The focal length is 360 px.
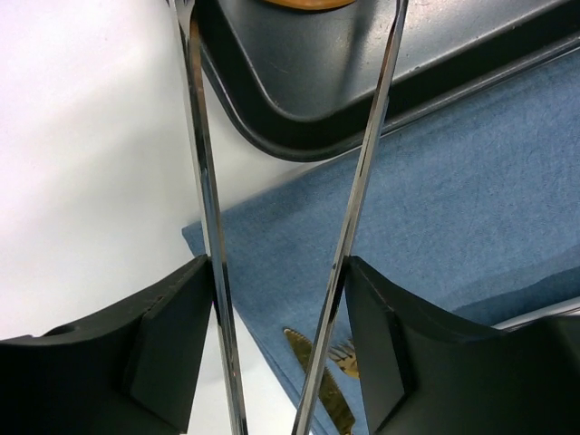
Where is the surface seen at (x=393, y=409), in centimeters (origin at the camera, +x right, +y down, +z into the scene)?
(2.2, 4.1, 7.6)

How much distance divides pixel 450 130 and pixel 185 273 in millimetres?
143

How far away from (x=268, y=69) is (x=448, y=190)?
114mm

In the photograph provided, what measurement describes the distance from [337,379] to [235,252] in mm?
121

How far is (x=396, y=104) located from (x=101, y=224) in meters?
0.178

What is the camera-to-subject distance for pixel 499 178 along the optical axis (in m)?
0.188

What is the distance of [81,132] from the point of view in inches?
7.37

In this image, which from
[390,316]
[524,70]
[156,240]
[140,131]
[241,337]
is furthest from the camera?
[241,337]

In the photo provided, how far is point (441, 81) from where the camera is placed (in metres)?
0.162

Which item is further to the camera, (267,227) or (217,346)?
(217,346)

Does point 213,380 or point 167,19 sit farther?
point 213,380

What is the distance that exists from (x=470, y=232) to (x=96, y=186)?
0.214 meters

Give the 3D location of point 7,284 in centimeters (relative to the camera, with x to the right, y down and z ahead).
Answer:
(-18.7, 4.3, 23.0)

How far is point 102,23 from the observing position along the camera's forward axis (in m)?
0.166

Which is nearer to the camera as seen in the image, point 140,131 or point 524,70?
point 524,70

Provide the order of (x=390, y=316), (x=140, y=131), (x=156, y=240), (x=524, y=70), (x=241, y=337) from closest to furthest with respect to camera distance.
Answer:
(x=390, y=316) → (x=524, y=70) → (x=140, y=131) → (x=156, y=240) → (x=241, y=337)

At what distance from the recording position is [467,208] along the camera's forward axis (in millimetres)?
196

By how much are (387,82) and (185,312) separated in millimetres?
134

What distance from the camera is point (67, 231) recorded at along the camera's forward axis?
21.2 cm

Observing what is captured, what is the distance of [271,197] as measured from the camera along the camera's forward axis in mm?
196

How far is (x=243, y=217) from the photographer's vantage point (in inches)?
7.90

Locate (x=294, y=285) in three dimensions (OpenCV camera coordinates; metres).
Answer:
(0.000, 0.042, 0.221)

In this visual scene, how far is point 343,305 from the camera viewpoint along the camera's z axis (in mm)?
226
